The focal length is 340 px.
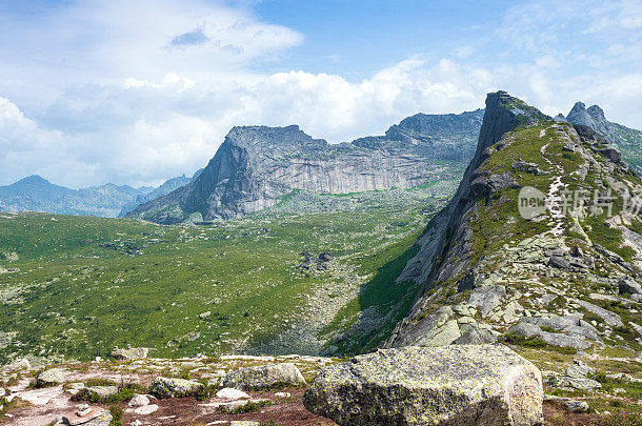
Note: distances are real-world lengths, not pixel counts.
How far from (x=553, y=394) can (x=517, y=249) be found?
1759 inches

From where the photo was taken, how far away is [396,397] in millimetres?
11825

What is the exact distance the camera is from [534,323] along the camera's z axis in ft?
127

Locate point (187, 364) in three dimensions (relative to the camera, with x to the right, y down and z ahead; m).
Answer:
(-12.76, 14.67, 34.11)

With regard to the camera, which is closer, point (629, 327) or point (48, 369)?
point (48, 369)

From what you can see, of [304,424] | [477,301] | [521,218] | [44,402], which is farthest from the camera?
[521,218]

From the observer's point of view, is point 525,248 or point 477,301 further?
point 525,248

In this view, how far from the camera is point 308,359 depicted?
143 feet

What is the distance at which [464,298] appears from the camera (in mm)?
48420

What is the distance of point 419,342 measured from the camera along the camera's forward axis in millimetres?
39185

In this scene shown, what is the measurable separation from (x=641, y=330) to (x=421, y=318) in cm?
2385

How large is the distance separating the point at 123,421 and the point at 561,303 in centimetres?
4699

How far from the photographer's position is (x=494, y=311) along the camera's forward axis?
42.8m

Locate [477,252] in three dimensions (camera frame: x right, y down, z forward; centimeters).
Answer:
(3032, 775, 6550)

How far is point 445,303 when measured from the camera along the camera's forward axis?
165 feet

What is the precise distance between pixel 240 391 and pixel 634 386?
84.5 ft

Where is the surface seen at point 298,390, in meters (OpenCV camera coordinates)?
(-1.43, 11.88, 23.36)

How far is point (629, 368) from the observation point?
88.9 feet

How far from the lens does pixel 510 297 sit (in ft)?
148

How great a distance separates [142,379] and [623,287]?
58197mm

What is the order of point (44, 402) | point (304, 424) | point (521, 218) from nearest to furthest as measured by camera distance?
point (304, 424) → point (44, 402) → point (521, 218)

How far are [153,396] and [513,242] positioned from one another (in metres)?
61.3
